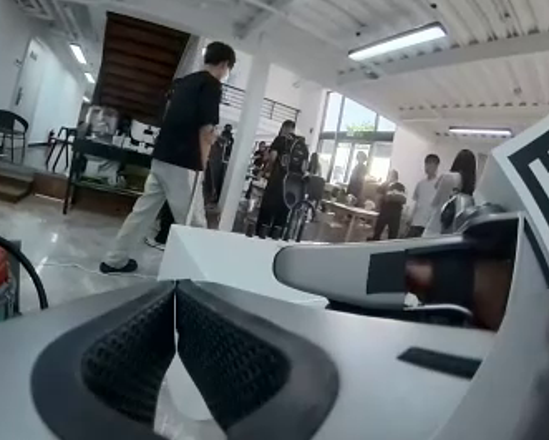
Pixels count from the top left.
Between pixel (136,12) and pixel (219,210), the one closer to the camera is pixel (136,12).
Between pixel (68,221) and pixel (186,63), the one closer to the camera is pixel (68,221).
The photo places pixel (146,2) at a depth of 2.08 meters.
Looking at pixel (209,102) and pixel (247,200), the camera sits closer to pixel (209,102).
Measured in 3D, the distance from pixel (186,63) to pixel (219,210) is 2.34 meters.
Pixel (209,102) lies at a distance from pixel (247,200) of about 2.67 meters.
